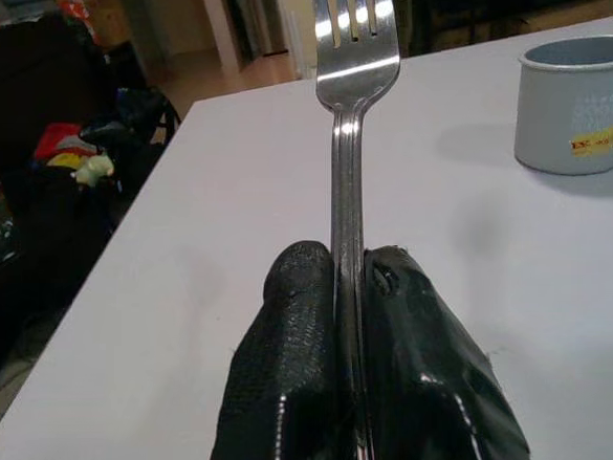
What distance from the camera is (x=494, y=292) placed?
0.790 ft

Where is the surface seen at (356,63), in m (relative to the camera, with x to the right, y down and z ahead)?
(0.015, -0.050, 0.128)

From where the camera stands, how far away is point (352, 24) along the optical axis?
0.13 m

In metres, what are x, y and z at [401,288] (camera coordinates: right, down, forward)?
(0.016, 0.010, 0.073)

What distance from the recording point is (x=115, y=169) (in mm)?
1169

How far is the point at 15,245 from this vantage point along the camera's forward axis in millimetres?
1037

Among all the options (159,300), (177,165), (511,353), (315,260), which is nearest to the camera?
(315,260)

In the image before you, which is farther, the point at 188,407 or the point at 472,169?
the point at 472,169

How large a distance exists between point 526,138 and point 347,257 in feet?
0.91

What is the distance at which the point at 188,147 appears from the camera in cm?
53.6

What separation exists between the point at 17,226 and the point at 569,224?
1.26 meters

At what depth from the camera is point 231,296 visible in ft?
0.94

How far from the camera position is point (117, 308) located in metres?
0.30

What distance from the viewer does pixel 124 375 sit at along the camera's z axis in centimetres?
24.8

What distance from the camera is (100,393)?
0.24m

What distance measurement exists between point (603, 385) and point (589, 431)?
2.5cm

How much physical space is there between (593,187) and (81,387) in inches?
14.29

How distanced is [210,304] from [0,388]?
1.12 meters

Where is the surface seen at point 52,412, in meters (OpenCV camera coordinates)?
(-0.142, 0.102, 0.238)

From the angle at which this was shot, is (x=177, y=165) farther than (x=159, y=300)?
Yes

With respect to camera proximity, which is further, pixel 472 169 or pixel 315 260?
pixel 472 169

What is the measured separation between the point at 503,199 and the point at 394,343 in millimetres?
282

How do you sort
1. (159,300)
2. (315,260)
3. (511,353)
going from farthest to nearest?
(159,300)
(511,353)
(315,260)
